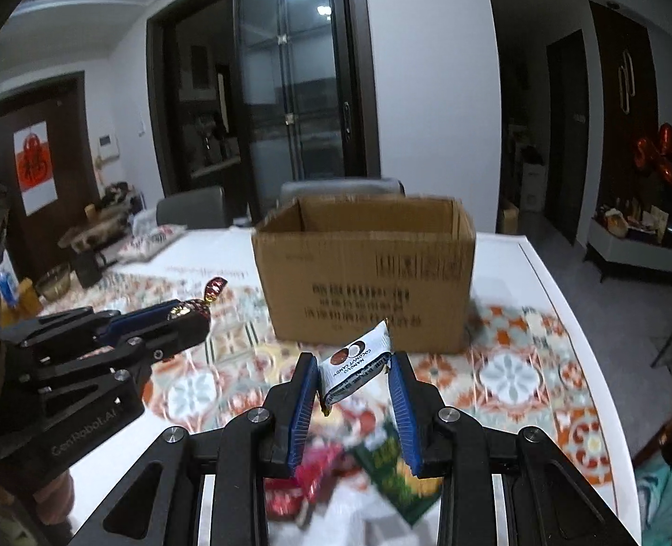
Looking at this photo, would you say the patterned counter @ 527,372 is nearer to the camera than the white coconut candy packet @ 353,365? Nope.
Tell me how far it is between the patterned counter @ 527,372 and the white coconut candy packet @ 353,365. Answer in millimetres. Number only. 275
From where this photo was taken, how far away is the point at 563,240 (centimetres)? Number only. 215.0
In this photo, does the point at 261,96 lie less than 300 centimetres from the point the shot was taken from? Yep.
